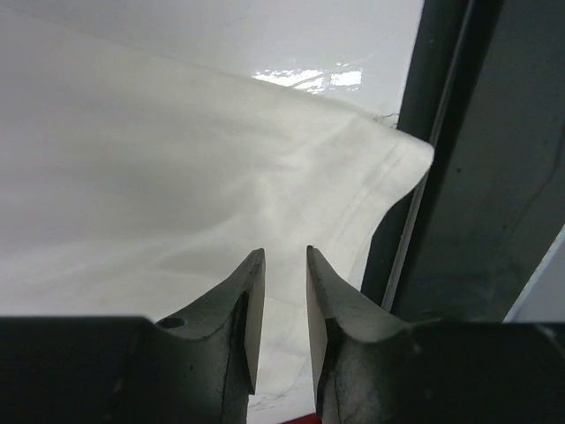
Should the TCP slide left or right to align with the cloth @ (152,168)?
left

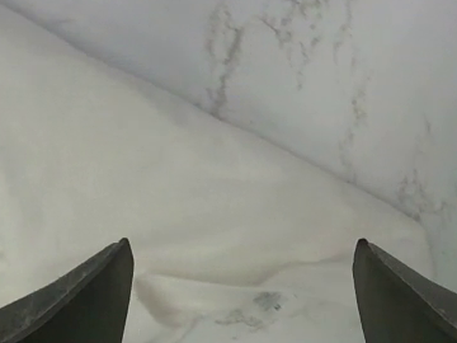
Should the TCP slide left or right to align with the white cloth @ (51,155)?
left

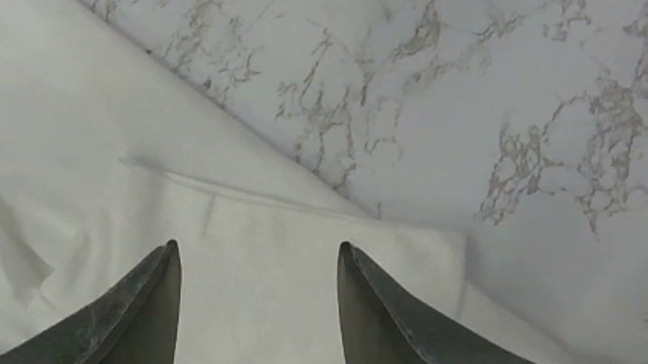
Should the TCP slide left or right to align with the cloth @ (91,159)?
left

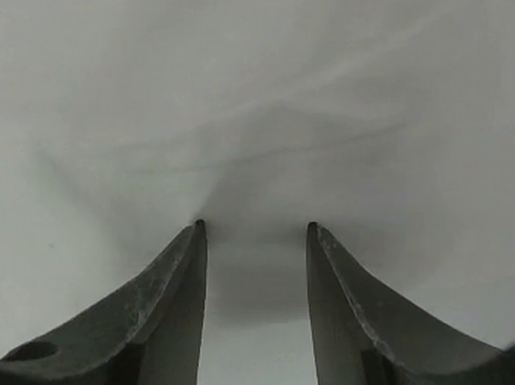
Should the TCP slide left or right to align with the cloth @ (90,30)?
left

